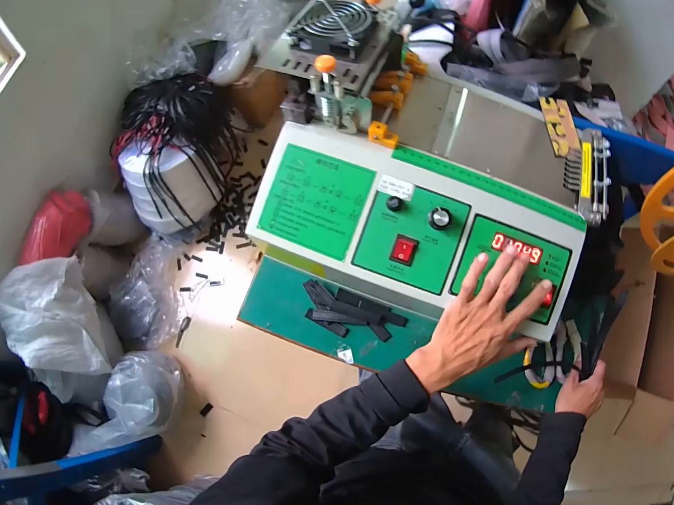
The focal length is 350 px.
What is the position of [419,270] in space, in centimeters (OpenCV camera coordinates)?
(9.3, 2.1, 38.2)

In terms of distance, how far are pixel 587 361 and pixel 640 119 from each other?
0.895 metres

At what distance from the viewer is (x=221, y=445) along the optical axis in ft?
3.347

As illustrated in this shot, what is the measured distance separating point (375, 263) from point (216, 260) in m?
1.015

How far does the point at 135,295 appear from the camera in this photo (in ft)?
3.703

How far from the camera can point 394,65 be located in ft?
1.341

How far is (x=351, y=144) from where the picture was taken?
0.394 m

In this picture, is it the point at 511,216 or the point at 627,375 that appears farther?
the point at 627,375

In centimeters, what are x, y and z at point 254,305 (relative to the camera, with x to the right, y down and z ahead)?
(-12.7, 8.3, 51.5)

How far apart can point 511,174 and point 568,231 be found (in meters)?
0.646

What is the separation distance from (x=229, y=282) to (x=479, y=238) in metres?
1.037

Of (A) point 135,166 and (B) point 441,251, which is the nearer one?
(B) point 441,251

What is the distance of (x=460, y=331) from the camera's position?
351mm

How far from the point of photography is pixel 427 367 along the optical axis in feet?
1.170

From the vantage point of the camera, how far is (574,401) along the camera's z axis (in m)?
0.386

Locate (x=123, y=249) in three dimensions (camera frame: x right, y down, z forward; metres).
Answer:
(-0.848, 0.002, 1.174)

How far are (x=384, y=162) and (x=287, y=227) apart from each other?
0.453 ft

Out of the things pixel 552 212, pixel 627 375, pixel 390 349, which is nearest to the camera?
pixel 552 212

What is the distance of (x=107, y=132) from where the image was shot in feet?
3.392

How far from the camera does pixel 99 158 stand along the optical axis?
3.349 ft

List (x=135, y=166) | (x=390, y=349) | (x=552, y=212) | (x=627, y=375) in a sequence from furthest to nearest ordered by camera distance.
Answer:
(x=135, y=166), (x=627, y=375), (x=390, y=349), (x=552, y=212)

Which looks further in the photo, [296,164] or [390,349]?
[390,349]

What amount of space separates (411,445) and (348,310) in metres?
0.254
